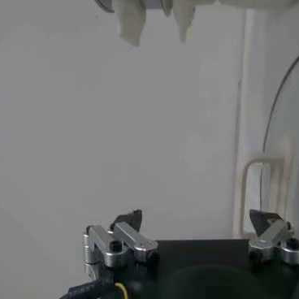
the spot at pixel (x=274, y=29) depth from viewpoint: 0.36m
depth reading for the spot at pixel (x=279, y=36): 0.35m
camera-to-spot at pixel (x=275, y=63) distance: 0.35m
distance camera to the spot at pixel (x=161, y=169): 0.64m
